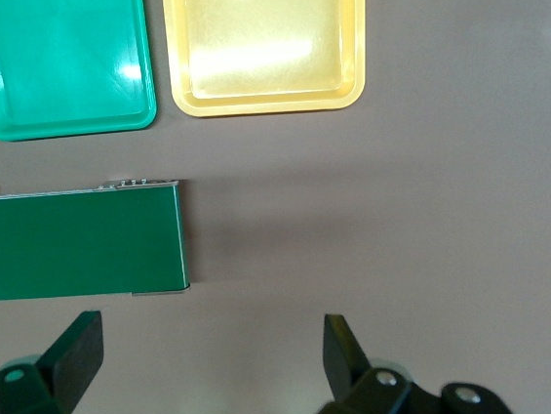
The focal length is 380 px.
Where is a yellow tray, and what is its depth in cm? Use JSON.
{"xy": [263, 29], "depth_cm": 52.7}
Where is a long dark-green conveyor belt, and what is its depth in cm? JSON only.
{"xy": [55, 244], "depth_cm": 52.4}
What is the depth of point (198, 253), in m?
0.595
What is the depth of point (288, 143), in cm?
55.8
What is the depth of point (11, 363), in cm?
64.3
